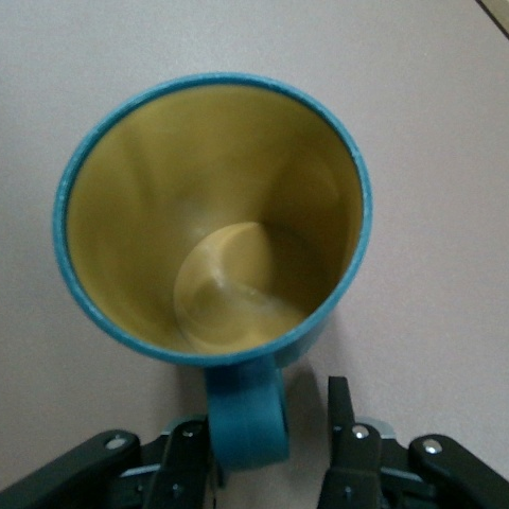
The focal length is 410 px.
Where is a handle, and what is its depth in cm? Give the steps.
Location: (246, 395)
Edge pixels: (209, 417), (284, 410)
Size in pixels = sqrt((284 - 209)**2 + (417 - 410)**2) = 75 px
Real size ~ 1.9 cm
Distance = focal length * real size / size in pixels = 410 * 1.9 / 75 = 10.4 cm
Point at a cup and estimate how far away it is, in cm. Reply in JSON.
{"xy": [213, 207], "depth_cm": 18.0}
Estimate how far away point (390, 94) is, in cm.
24.2
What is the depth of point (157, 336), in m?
0.138
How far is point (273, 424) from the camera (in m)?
0.104
